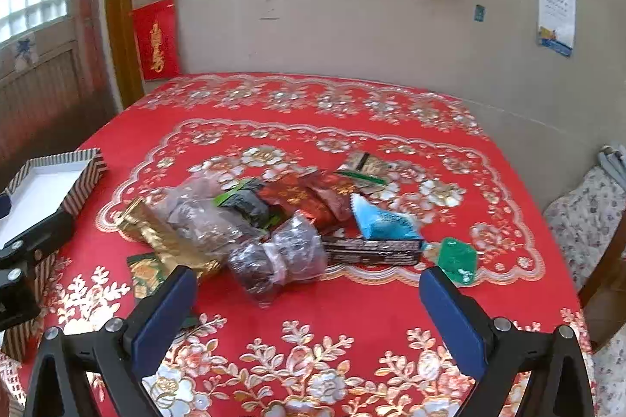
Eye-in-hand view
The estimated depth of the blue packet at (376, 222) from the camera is 9.1 in.
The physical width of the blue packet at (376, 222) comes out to 1.1 in.
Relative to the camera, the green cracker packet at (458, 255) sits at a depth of 8.9 in.
